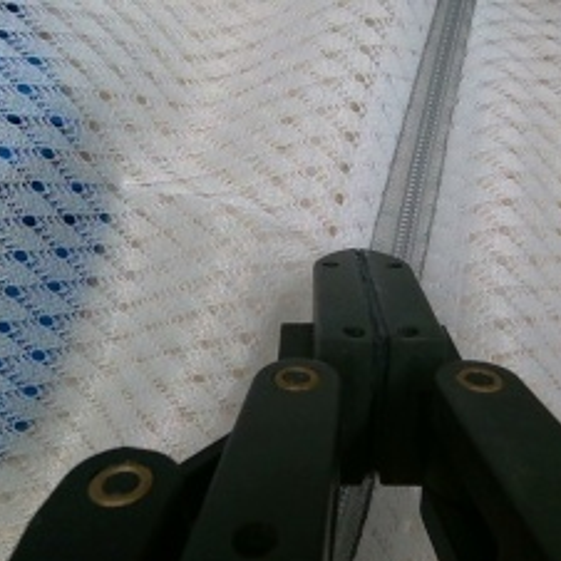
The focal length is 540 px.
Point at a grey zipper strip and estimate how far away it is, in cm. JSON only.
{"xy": [398, 237], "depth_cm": 12.0}
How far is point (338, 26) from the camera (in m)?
0.129
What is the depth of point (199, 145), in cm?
12.2
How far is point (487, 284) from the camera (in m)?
0.118
